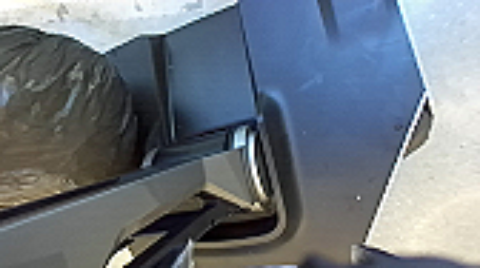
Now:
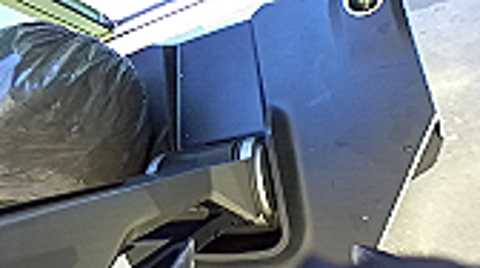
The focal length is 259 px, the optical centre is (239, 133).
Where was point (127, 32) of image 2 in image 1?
out of view
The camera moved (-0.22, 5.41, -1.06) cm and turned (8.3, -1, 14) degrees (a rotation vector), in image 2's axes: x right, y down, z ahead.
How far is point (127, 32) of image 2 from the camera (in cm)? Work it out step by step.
In image 1: out of view, so can't triangulate
Depth: about 84.3 cm
